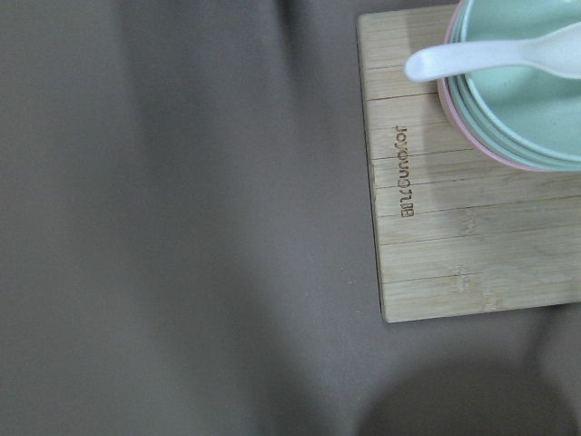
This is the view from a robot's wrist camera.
* **camera-to-spot at (31,277) distance:** 13.7 inches
* **spatial distance the spot at (58,78) to the wooden board at (454,227):** 13.1 inches
* **sensor-to-spot at (159,52) distance:** 13.0 inches
* **estimated depth of the wooden board at (454,227):** 12.9 inches
* **the spot at (58,78) range from camera:** 13.1 inches
* **camera range to the spot at (13,277):** 13.7 inches
* **sensor-to-spot at (377,18) distance:** 12.4 inches
